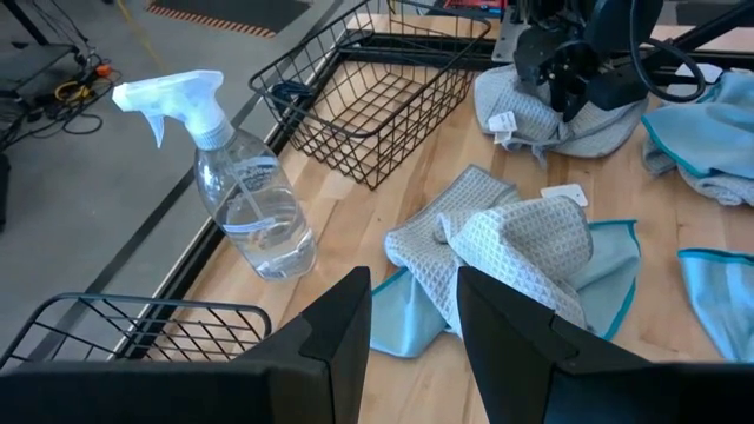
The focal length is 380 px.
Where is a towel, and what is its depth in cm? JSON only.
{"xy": [587, 137], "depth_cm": 52.7}
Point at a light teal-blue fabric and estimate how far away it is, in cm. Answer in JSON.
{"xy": [719, 270], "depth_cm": 37.6}
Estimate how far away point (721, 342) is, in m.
0.351
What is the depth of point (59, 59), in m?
2.499
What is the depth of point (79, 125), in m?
2.212
